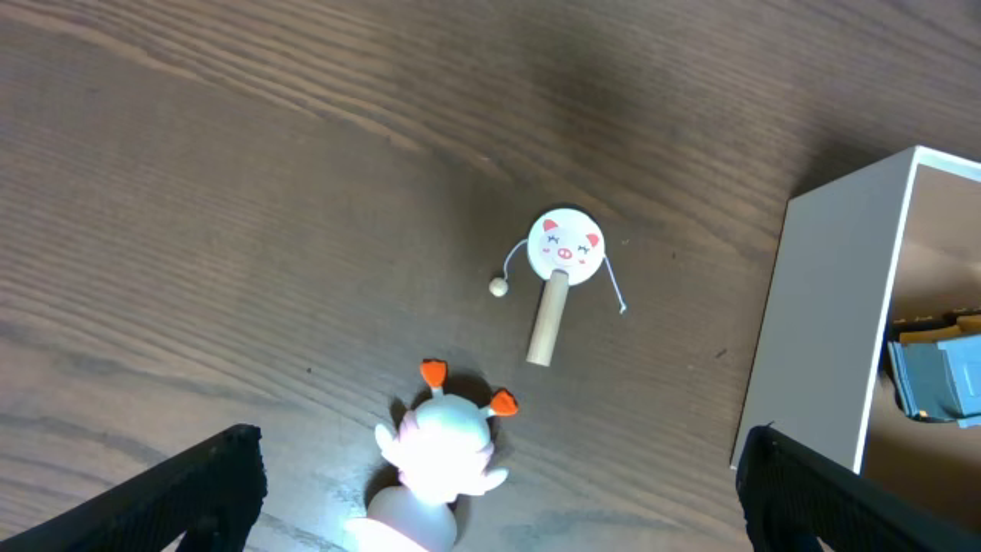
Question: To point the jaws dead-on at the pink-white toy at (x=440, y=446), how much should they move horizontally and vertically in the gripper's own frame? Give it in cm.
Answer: 2.9 centimetres left, 12.8 centimetres down

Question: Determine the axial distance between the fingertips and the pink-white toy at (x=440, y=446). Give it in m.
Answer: 0.129 metres

